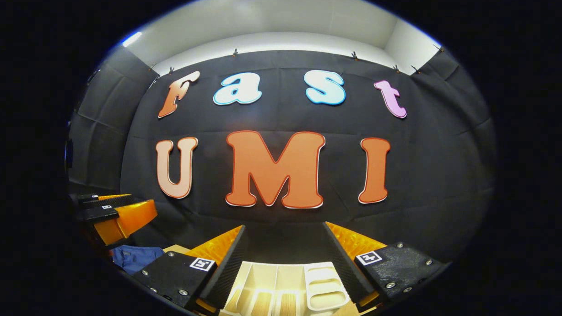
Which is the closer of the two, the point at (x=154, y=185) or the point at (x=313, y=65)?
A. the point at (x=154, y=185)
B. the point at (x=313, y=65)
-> A
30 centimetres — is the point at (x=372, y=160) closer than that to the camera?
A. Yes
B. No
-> B
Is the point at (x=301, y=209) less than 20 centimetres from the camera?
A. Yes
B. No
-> B
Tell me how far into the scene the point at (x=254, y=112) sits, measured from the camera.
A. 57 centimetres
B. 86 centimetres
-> A
